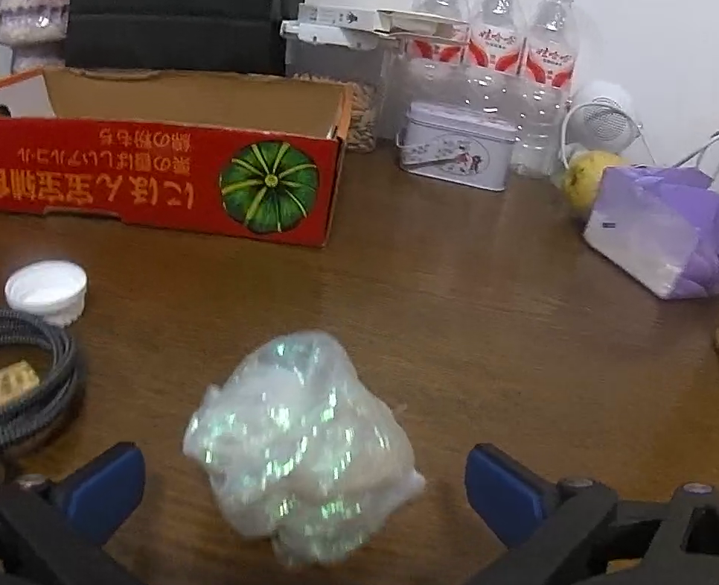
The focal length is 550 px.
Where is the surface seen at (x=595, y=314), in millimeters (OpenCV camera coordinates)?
(149, 13, 327)

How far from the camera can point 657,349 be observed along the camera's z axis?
0.302 metres

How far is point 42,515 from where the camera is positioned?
70 mm

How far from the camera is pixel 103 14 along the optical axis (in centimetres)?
50.8

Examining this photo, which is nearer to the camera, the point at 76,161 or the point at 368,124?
the point at 76,161

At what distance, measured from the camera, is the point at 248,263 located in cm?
31.0

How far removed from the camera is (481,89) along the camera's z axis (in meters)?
0.549

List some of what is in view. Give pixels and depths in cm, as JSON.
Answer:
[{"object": "shiny bag", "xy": [307, 446], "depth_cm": 13.0}]

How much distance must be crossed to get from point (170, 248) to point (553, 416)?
0.749ft

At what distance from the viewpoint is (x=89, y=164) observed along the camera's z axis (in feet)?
1.007

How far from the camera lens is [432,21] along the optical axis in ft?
1.500

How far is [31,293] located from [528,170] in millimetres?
514

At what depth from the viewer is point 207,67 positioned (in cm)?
51.9

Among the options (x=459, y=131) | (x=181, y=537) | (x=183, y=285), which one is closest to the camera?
(x=181, y=537)

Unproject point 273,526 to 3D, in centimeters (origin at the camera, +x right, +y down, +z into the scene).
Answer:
(-2.2, 6.3, 13.8)

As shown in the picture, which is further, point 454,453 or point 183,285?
point 183,285

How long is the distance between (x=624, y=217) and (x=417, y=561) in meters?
0.329

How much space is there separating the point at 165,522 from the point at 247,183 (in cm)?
21.1
